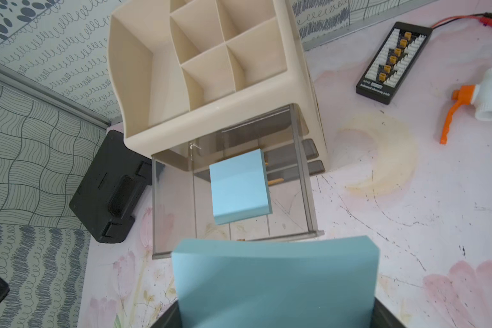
Prompt: I'm about to grab the black connector board. How wide is it?
Response: approx. 69 millimetres

